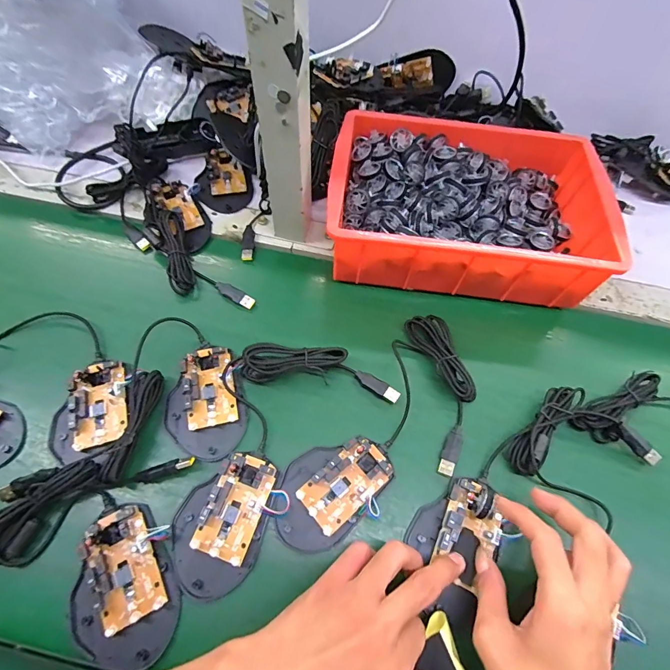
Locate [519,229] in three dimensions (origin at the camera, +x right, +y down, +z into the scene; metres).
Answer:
(0.203, -0.116, 0.418)

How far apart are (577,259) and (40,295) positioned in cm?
54.5

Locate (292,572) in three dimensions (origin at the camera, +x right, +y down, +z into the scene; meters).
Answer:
(-0.034, 0.190, 0.302)

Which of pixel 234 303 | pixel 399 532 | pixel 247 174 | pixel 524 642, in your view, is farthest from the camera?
pixel 247 174

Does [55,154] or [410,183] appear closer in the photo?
[410,183]

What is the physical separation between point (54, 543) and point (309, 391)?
0.243 metres

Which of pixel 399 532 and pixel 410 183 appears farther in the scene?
pixel 410 183

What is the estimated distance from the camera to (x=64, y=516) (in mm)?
313

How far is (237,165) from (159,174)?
0.320 ft

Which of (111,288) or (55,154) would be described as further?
(55,154)

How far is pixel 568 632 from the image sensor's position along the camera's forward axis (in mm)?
226

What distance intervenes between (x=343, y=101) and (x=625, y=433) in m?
0.491

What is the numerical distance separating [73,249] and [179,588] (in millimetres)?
376

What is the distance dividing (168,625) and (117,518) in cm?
8.9

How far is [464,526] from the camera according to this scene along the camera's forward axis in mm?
317

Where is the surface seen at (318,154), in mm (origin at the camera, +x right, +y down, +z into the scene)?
(-19, -213, 446)

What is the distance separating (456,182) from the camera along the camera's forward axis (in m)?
0.428

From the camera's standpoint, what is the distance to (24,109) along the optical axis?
47.0cm

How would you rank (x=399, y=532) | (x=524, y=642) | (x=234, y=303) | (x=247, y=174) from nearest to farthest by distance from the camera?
(x=524, y=642) → (x=399, y=532) → (x=234, y=303) → (x=247, y=174)

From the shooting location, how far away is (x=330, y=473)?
12.84 inches

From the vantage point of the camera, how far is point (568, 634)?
22.5cm

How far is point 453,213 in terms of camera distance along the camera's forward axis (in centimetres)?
42.5

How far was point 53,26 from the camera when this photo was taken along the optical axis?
423 millimetres
